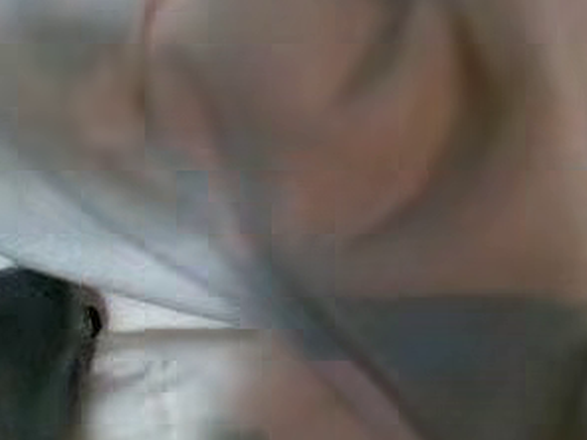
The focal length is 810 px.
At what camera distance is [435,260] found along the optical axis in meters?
0.086

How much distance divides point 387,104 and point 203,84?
0.020 meters

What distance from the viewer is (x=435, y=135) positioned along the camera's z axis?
0.087 meters

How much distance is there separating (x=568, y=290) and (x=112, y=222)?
5.1 cm

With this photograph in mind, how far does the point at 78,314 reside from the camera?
0.094 m

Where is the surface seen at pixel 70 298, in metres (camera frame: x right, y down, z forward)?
(-0.026, 0.009, 0.093)

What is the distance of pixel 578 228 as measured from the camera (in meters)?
0.089

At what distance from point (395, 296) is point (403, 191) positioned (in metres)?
0.011

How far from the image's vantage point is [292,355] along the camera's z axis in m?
0.092

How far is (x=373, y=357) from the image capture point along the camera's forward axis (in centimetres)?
8.8

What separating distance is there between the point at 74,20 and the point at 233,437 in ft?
0.172

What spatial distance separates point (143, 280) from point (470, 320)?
0.038 m

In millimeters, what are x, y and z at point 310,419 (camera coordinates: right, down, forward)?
(2, 24, 94)

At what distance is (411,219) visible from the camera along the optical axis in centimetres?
8.7

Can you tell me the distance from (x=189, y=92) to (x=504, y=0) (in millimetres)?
36

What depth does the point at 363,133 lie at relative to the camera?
0.086 m

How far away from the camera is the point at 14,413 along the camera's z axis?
0.258 ft

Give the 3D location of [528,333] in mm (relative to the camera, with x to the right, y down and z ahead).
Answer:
(25, 12, 86)
